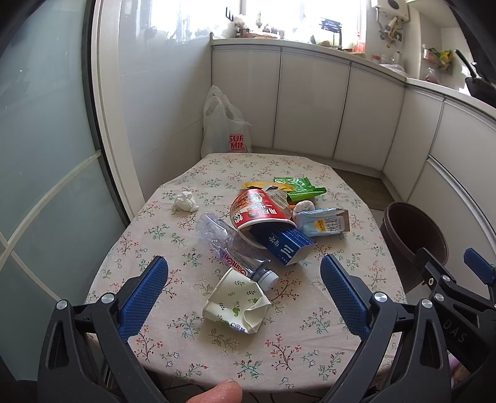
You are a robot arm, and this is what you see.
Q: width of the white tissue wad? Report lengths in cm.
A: 5.2
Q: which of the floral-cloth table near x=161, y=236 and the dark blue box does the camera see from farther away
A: floral-cloth table
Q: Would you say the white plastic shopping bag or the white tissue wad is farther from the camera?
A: white plastic shopping bag
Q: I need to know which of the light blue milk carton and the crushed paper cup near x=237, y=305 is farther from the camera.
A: light blue milk carton
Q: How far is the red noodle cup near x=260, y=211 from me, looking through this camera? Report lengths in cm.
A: 31.3
